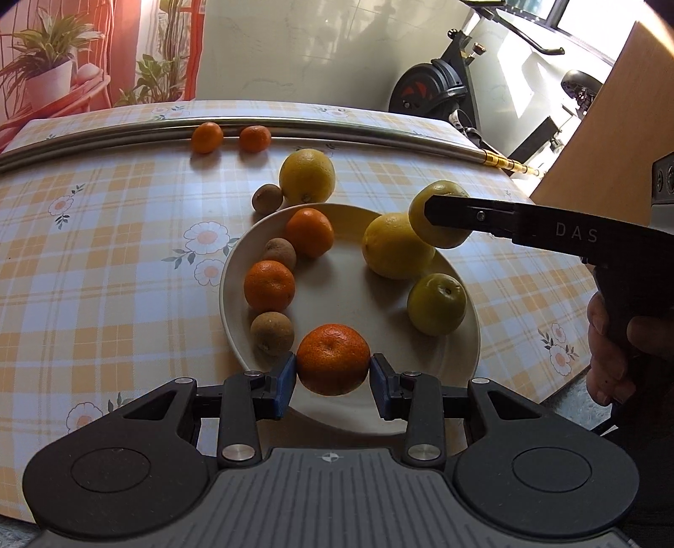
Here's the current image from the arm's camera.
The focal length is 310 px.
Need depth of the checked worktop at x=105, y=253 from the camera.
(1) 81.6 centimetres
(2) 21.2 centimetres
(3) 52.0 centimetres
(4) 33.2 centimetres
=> 2
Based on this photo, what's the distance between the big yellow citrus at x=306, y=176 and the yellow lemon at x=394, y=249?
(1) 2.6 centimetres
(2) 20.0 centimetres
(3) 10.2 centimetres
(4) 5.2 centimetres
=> 3
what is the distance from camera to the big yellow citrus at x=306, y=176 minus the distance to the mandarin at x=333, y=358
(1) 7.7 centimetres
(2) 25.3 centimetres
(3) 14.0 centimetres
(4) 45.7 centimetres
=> 3
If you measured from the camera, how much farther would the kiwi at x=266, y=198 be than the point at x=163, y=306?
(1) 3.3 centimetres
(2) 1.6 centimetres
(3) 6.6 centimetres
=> 3
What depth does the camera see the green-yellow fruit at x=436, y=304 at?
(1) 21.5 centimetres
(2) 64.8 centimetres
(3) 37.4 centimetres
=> 1
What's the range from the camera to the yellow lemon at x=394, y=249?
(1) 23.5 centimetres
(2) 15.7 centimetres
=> 1
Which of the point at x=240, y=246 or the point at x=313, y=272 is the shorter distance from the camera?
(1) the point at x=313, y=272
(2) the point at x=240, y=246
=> 2
